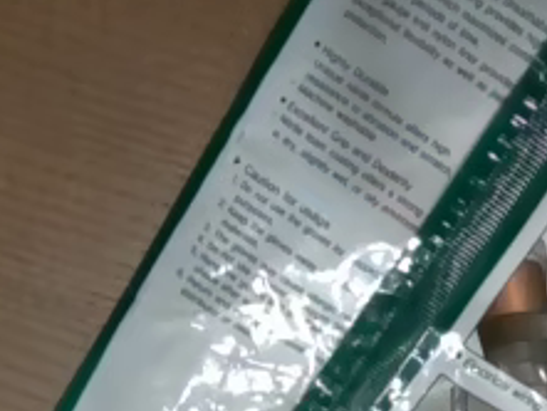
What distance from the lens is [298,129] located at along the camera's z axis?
0.192 metres

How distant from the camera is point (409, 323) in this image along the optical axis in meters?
0.191

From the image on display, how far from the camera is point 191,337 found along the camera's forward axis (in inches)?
8.14

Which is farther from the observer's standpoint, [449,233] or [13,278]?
[13,278]

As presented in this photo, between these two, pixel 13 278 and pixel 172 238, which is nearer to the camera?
pixel 172 238

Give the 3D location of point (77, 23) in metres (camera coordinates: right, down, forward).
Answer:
(-0.046, -0.044, 0.210)

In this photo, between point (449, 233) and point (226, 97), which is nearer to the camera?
point (449, 233)

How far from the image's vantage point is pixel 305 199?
19.3 centimetres

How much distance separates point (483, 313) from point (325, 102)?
0.062 meters

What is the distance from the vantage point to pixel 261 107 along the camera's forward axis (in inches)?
7.67

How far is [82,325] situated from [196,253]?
4.5 cm

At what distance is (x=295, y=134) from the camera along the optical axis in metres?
0.193

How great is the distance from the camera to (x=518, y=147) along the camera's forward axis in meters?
0.180

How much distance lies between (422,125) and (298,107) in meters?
0.029

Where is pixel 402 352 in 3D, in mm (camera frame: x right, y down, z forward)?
(32, 36, 192)

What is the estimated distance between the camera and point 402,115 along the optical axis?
0.608 ft

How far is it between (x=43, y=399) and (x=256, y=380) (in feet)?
0.219

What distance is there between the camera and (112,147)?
8.44 inches

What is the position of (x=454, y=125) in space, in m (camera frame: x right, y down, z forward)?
(0.042, -0.018, 0.183)

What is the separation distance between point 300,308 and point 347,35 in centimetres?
6.5
